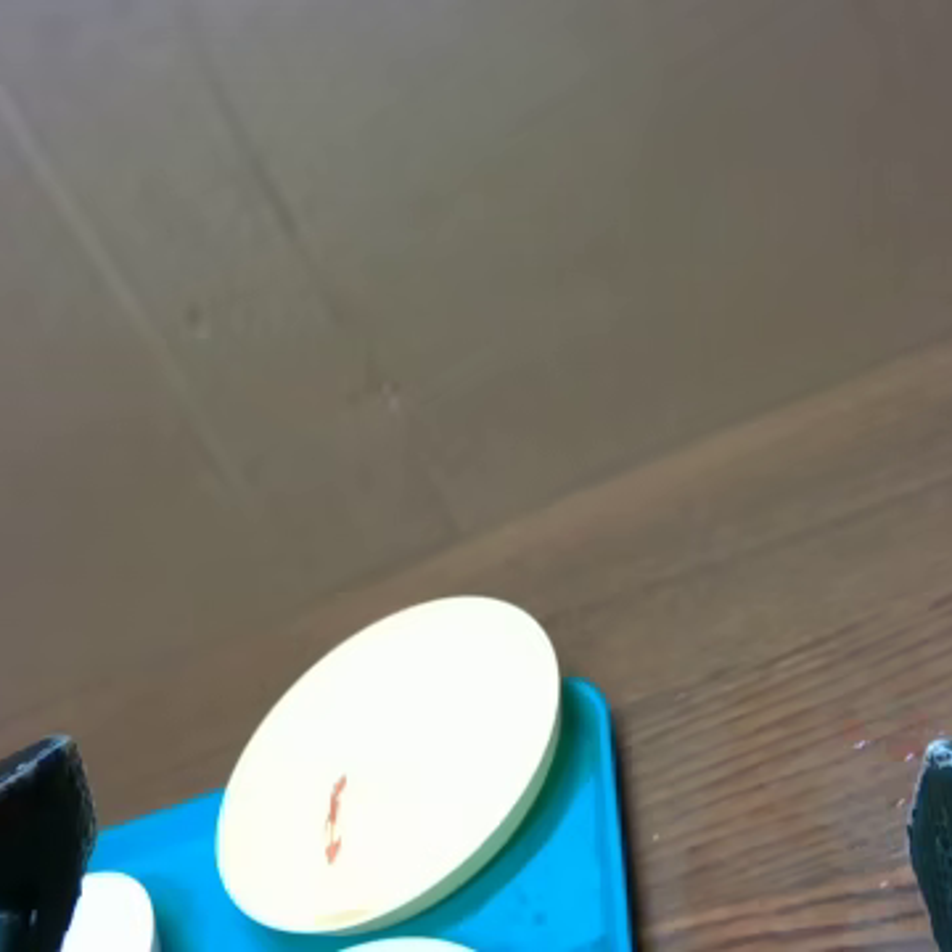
What distance is the tray seen at [543, 900] from the robot's fingertips? Give it in centimeters. Format: JSON

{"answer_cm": 26.4}

What distance is the white plate seen at [395, 757] from the robot's fingertips? Give it in centimeters. Format: JSON

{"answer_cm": 35.9}

